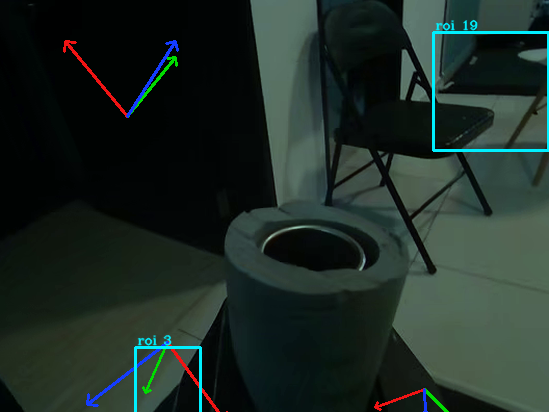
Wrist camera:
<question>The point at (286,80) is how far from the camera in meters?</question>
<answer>About 1.161 metres.</answer>
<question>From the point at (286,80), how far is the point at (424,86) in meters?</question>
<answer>About 0.534 metres.</answer>
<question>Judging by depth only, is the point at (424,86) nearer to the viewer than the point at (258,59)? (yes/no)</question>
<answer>No.</answer>
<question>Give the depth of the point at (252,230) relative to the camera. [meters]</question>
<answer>About 0.071 metres.</answer>
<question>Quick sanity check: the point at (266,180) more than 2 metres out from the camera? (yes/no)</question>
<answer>No.</answer>
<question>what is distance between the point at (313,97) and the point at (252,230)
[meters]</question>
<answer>About 1.295 metres.</answer>
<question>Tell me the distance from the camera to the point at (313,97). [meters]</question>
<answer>About 1.314 metres.</answer>
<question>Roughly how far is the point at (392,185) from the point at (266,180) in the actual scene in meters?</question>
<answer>About 0.352 metres.</answer>
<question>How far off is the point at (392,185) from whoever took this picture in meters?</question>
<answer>About 1.198 metres.</answer>
